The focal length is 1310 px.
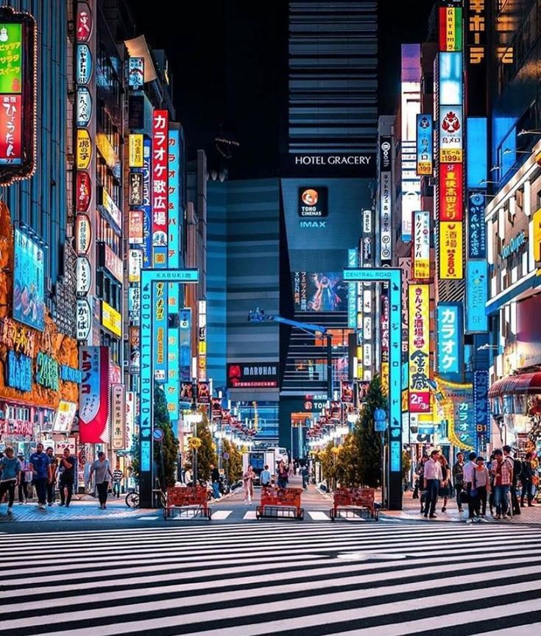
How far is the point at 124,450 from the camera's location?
69.1 m

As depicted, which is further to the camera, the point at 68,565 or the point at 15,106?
the point at 15,106

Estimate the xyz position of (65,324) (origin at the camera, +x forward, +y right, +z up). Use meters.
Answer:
(54.84, -8.60, -0.29)

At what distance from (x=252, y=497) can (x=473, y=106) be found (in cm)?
2060

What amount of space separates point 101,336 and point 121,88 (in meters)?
17.0

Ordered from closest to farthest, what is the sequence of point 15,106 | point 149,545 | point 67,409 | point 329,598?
point 329,598 < point 149,545 < point 15,106 < point 67,409

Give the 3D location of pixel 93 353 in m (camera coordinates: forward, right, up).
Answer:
(56.66, -7.64, -1.54)

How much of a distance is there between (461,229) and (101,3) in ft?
103

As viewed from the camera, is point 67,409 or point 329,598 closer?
point 329,598

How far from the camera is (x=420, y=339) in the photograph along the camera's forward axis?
6694 cm

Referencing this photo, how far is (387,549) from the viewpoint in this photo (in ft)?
66.0

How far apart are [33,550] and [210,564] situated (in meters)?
3.64

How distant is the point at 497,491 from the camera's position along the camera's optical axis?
32250 mm

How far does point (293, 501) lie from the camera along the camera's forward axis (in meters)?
31.4

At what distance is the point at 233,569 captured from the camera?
16.4 meters

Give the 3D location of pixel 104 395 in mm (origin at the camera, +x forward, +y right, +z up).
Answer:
(55938, -7075, -3317)

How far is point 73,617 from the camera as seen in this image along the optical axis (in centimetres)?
1181

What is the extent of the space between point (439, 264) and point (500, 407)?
6701 millimetres

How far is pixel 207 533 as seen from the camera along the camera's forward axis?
80.3 ft

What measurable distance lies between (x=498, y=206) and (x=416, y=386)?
15505 millimetres

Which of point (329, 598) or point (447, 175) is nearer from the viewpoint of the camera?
point (329, 598)

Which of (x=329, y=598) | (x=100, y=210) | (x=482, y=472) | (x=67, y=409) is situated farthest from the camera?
(x=100, y=210)

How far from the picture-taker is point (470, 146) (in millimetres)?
55719
